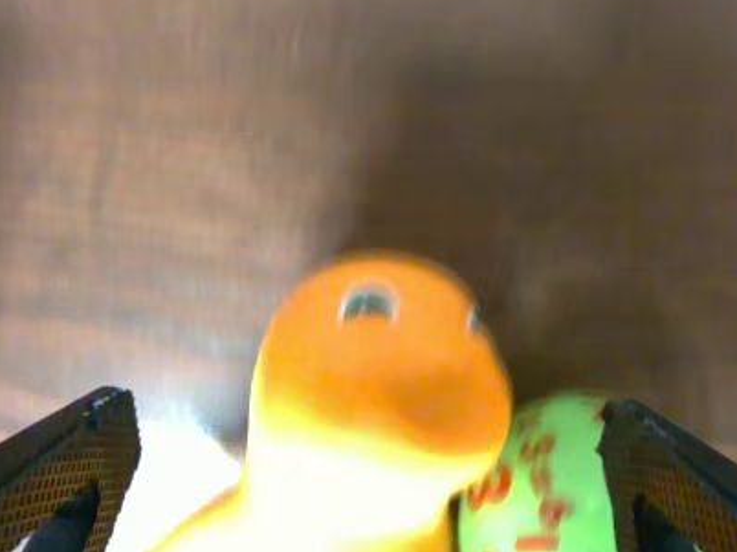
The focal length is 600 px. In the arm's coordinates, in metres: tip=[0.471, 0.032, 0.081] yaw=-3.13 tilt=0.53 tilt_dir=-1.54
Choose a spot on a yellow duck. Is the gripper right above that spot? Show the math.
Yellow duck: pixel (380, 408)
Going straight down, the gripper lands at: (366, 406)
Gap right in the picture: about 0.003 m
Gap up in the picture: about 0.000 m
Picture right, in the arm's axes = (cos(yaw), sin(yaw)) = (cos(-3.13), sin(-3.13)) = (-1.000, -0.012)
Picture up, in the arm's axes = (-sin(yaw), cos(yaw)) = (0.012, -1.000)
Move = gap right * picture right + gap up * picture up = 0.003 * (-1.000, -0.012) + 0.000 * (0.012, -1.000) = (-0.003, 0.000) m
Goal = tip + move = (0.471, 0.032) + (-0.003, 0.000) = (0.468, 0.032) m
Length of the move = sqrt((-0.003)^2 + 0.000^2) = 0.003 m
Lined up (within 0.02 m)? 0.003 < 0.02, so yes
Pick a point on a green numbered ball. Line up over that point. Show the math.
Green numbered ball: pixel (536, 510)
Going straight down, the gripper lands at: (366, 406)
Gap right in the picture: about 0.038 m
Gap up in the picture: about -0.024 m
Picture right, in the arm's axes = (cos(yaw), sin(yaw)) = (cos(-3.13), sin(-3.13)) = (-1.000, -0.012)
Picture up, in the arm's axes = (-sin(yaw), cos(yaw)) = (0.012, -1.000)
Move = gap right * picture right + gap up * picture up = 0.038 * (-1.000, -0.012) + (-0.024) * (0.012, -1.000) = (-0.038, 0.024) m
Goal = tip + move = (0.471, 0.032) + (-0.038, 0.024) = (0.433, 0.056) m
Length of the move = sqrt((-0.038)^2 + 0.024^2) = 0.045 m
Lined up before moving (within 0.02 m)? 0.045 >= 0.02, so no
